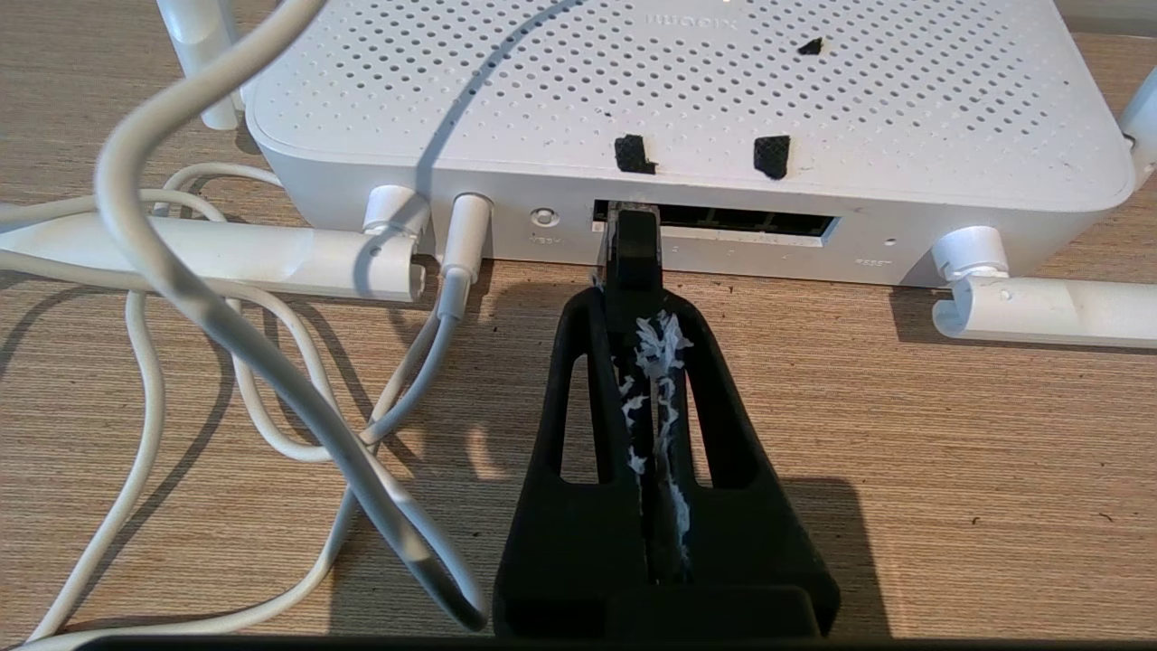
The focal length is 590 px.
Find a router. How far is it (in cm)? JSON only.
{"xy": [447, 98], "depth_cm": 12.8}
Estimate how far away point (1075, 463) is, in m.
0.134
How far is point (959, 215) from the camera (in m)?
0.127
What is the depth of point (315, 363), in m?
0.119
